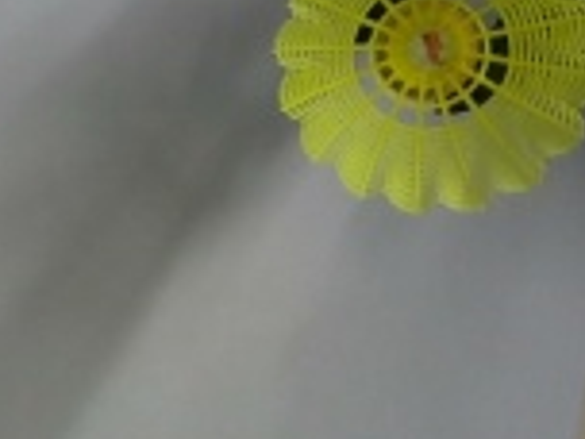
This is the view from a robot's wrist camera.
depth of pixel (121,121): 30.8 centimeters
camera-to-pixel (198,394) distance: 27.0 centimeters
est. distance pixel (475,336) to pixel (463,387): 2.2 centimeters
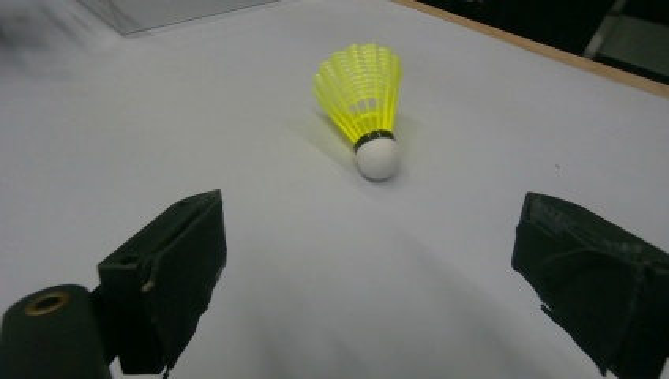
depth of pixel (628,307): 6.0 centimeters
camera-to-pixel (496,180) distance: 22.8 centimeters
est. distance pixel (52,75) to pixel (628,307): 38.5 centimeters
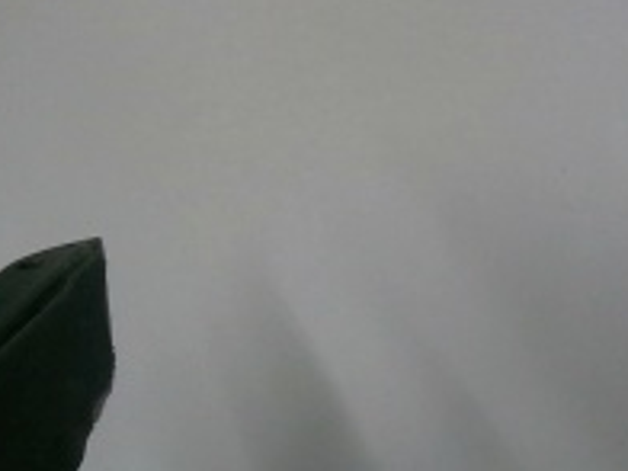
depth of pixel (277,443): 15.2 centimeters
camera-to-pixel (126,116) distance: 21.8 centimeters
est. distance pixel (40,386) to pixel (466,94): 15.4 centimeters
